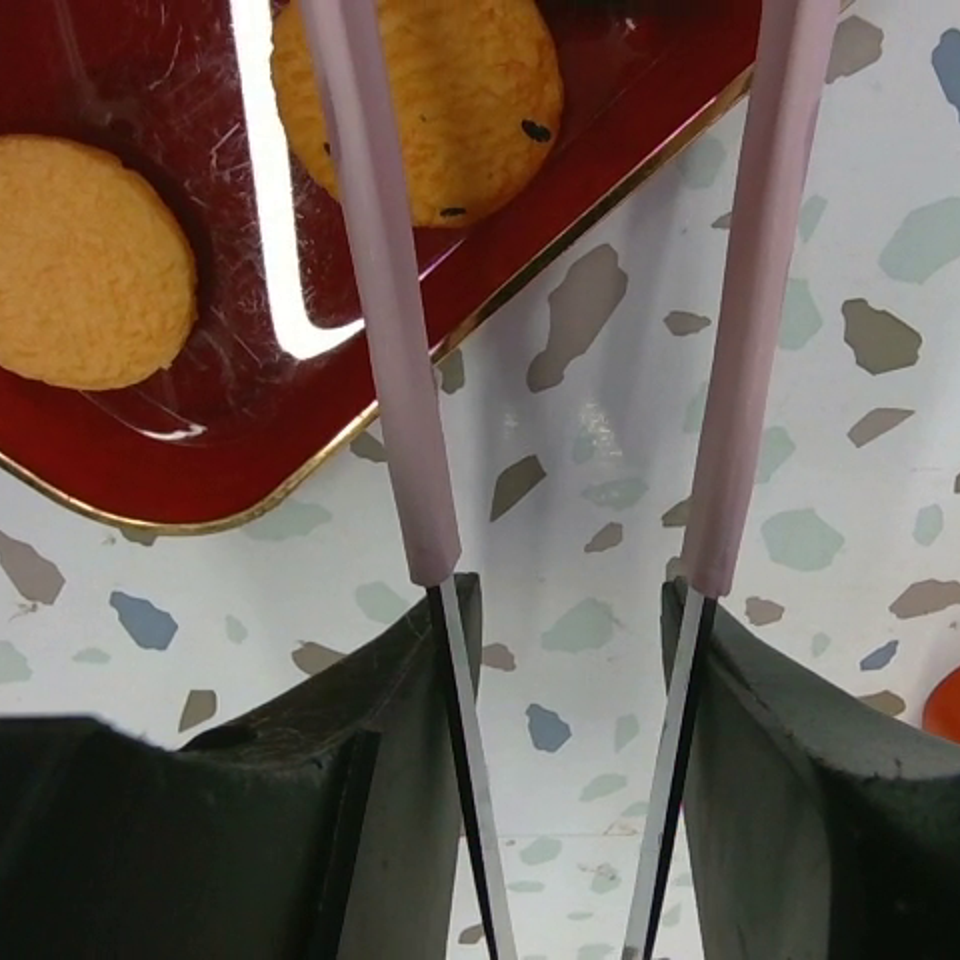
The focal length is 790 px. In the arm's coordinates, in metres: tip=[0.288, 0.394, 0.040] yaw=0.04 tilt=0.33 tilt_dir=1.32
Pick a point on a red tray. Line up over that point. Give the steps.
Red tray: pixel (195, 449)
Going straight down, the gripper lands at: (559, 509)
Error right in the picture ≈ -0.071 m
Error up in the picture ≈ 0.020 m
Picture right, in the arm's axes = (cos(yaw), sin(yaw)) = (cos(0.04), sin(0.04)) = (0.999, 0.040)
Picture up, in the arm's axes = (-sin(yaw), cos(yaw)) = (-0.040, 0.999)
Move = error right × picture right + error up × picture up = -0.071 × (0.999, 0.040) + 0.020 × (-0.040, 0.999) = (-0.072, 0.017) m
Goal = tip + move = (0.288, 0.394) + (-0.072, 0.017) = (0.216, 0.411) m
Length of the move = √((-0.072)² + 0.017²) = 0.074 m
Already lined up (within 0.02 m)? 0.074 ≥ 0.02, so no
